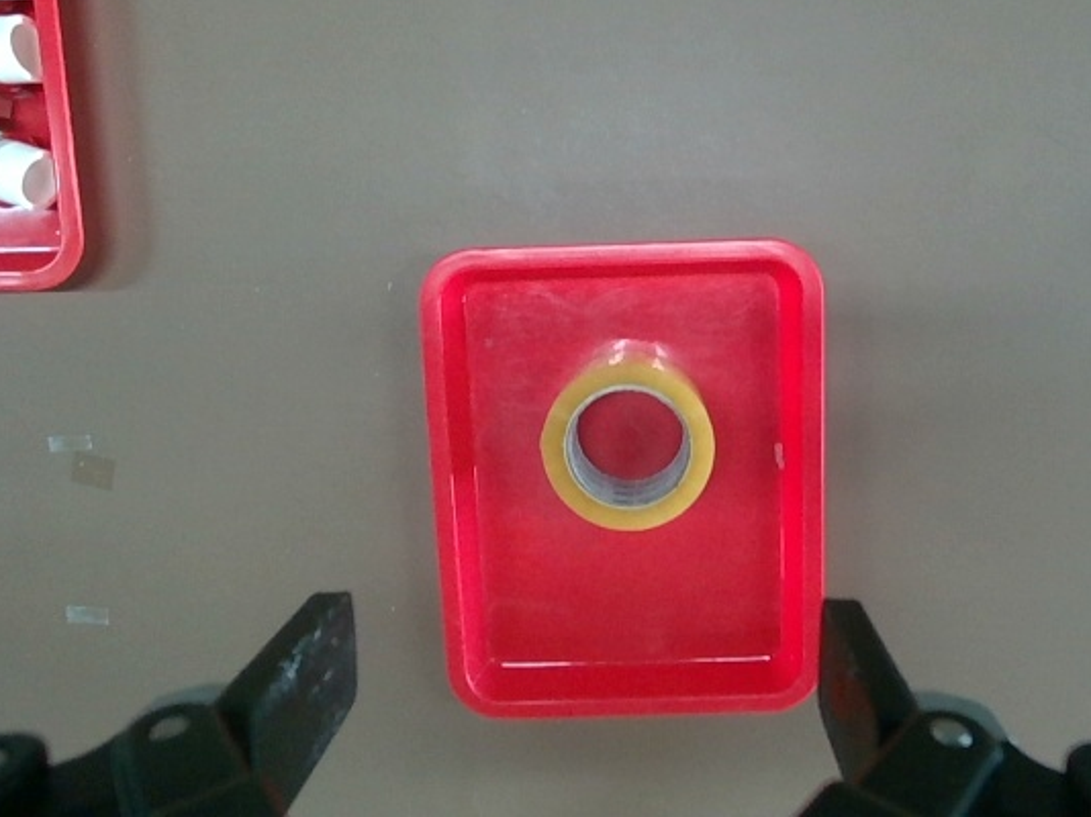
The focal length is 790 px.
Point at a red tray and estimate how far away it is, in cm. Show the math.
Pixel: (685, 613)
Edge pixels: (620, 245), (635, 712)
Size in the image = √((635 - 620)² + (712 - 245)²) = 467 px
Actual size ≈ 33.2 cm
Depth = focal length × actual size / size in the image = 790 × 33.2 / 467 = 56.2 cm
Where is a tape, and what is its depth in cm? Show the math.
Pixel: (611, 501)
Edge pixels: (569, 506), (692, 383)
Size in the image = √((692 - 569)² + (506 - 383)²) = 174 px
Actual size ≈ 11.5 cm
Depth = focal length × actual size / size in the image = 790 × 11.5 / 174 = 52.2 cm
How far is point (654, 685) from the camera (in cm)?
57.3
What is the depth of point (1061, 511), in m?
0.572
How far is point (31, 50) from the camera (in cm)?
51.1
